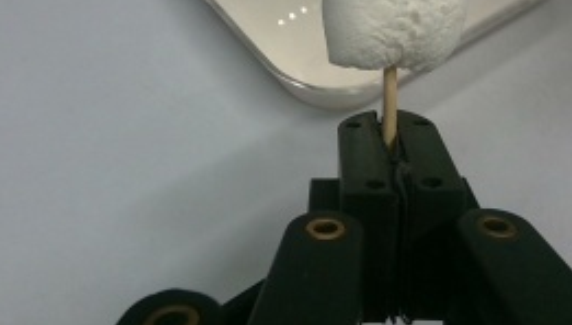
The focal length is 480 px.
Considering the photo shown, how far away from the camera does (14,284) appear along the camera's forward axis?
15.2 cm

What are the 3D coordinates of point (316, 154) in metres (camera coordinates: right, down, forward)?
(0.011, -0.003, 0.168)

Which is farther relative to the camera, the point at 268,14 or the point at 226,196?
the point at 268,14

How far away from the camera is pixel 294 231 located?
0.240 feet

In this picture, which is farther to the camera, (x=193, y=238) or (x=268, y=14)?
(x=268, y=14)

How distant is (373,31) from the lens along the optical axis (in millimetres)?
97

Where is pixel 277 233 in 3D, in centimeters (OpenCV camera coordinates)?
(-0.2, 2.2, 15.4)

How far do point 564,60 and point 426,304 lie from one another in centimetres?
15.2

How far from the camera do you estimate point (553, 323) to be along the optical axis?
0.170 ft

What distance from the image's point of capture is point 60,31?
0.679 ft

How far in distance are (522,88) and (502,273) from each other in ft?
0.458

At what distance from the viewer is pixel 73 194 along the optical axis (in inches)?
6.56

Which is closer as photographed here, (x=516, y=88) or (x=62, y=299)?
(x=62, y=299)

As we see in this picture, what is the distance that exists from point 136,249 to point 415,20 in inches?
4.30

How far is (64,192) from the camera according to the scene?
167 mm

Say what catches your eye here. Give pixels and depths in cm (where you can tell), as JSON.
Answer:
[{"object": "thin wooden skewer", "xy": [393, 99]}, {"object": "puffy white marshmallow", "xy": [395, 5], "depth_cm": 9.5}]

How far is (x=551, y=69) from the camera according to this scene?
18.1cm

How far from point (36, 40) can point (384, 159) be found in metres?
0.175
